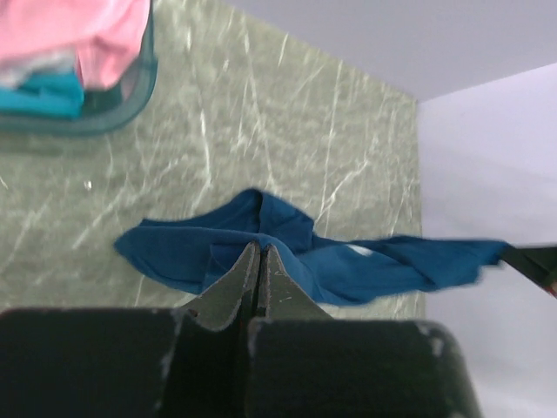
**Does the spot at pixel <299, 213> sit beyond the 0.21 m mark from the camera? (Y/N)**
Y

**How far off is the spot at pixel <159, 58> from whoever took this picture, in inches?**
The spot at pixel <159, 58> sits about 16.3 in away.

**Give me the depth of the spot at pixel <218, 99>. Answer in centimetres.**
I'd say 46.9 cm.

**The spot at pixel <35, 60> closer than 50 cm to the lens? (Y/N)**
Y

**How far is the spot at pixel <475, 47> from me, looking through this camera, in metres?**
About 0.643 m from the camera.

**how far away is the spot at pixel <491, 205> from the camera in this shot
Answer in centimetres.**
Around 79.5 cm.

